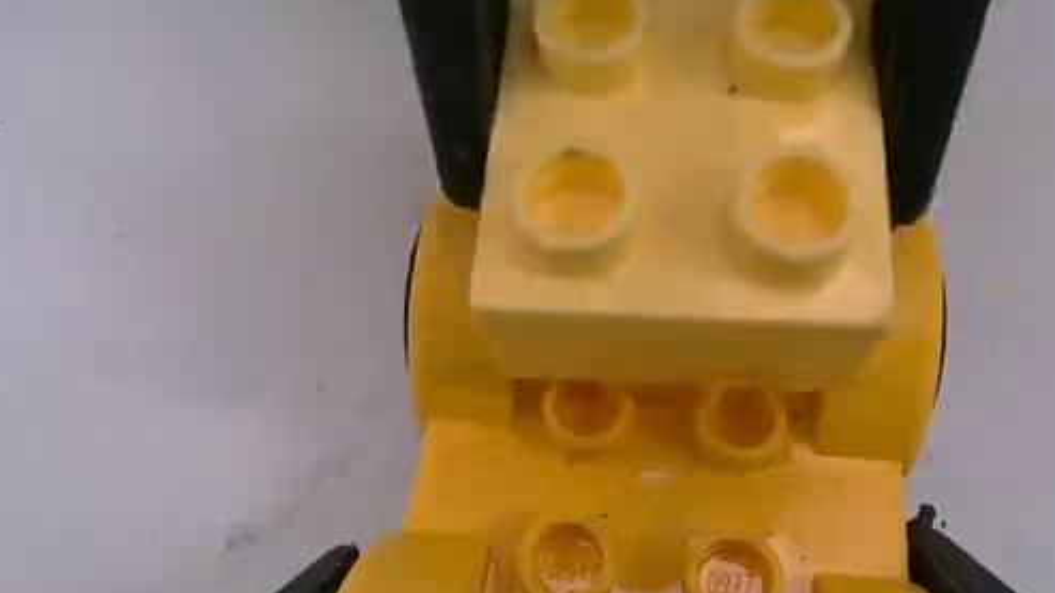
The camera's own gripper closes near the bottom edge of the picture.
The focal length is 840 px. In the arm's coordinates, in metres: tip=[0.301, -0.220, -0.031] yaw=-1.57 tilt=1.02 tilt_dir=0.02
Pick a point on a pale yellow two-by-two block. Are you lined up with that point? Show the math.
Pale yellow two-by-two block: at (683, 168)
Where the gripper would land if lowered vertically: (630, 583)
Error right in the image ~ 0.006 m
Error up in the image ~ 0.023 m
Image right, in the arm's axes = (cos(yaw), sin(yaw)) = (cos(-1.57), sin(-1.57)) = (0.001, -1.000)
Image up, in the arm's axes = (-sin(yaw), cos(yaw)) = (1.000, 0.001)
Move = error right * image right + error up * image up = 0.006 * (0.001, -1.000) + 0.023 * (1.000, 0.001) = (0.023, -0.006) m
New position = tip + move = (0.301, -0.220) + (0.023, -0.006) = (0.324, -0.226) m
Distance to move = sqrt(0.023**2 + (-0.006)**2) = 0.024 m
Lined up (within 0.02 m)? 0.024 >= 0.02, so no
